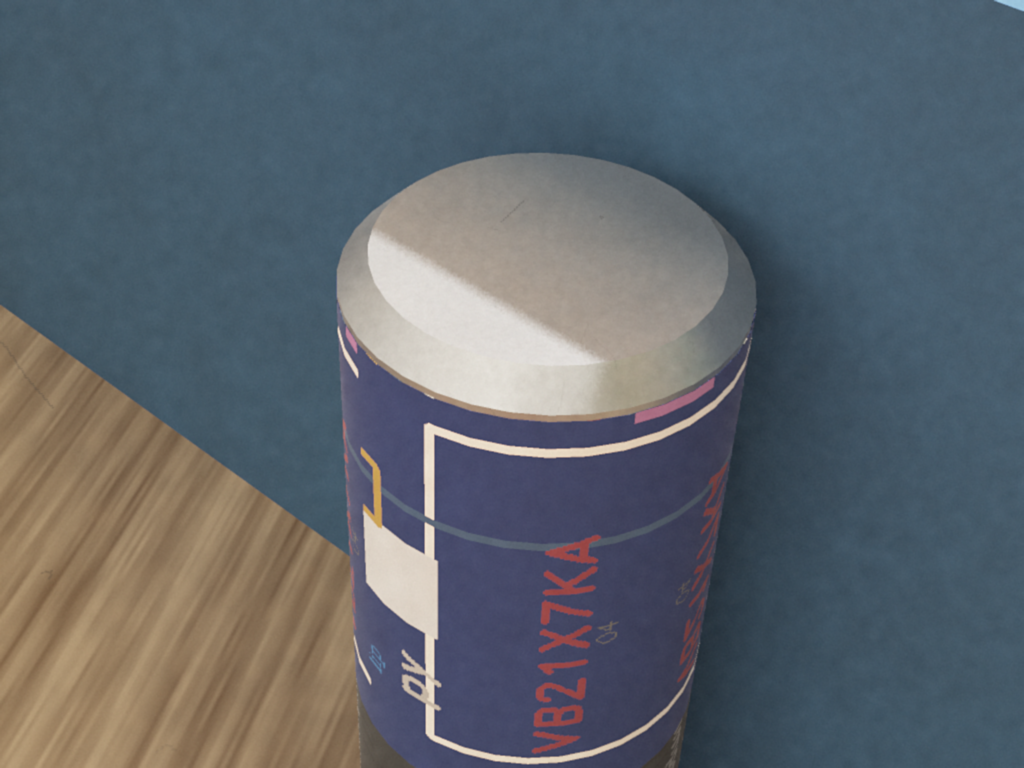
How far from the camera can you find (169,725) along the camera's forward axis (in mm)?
300

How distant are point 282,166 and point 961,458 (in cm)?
13.5

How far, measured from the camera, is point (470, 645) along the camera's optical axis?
8.08 inches

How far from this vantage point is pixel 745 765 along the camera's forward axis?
27.3 centimetres

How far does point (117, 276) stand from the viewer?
13.61 inches

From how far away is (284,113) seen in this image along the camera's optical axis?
272 mm

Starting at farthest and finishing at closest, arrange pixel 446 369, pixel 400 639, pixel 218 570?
pixel 218 570 > pixel 400 639 > pixel 446 369

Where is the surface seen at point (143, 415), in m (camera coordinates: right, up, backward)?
(-0.087, -0.007, -0.367)

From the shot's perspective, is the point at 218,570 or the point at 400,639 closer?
the point at 400,639

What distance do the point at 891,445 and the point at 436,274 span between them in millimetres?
69

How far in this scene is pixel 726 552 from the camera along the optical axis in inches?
9.79

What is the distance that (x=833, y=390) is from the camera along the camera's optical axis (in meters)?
0.216

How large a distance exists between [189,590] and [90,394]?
0.070 m

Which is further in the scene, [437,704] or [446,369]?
[437,704]

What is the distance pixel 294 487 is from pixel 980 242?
18.6 cm

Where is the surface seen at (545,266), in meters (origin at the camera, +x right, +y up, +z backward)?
(0.004, 0.014, -0.192)

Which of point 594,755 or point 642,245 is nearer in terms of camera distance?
point 642,245

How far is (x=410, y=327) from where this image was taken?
0.182 meters

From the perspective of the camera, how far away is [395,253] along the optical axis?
193 mm

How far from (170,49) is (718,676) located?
150 millimetres

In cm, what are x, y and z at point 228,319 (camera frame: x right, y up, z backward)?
(-5.9, 1.3, -32.1)

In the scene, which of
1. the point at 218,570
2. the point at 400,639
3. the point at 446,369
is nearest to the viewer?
the point at 446,369

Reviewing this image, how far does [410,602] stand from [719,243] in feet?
0.204
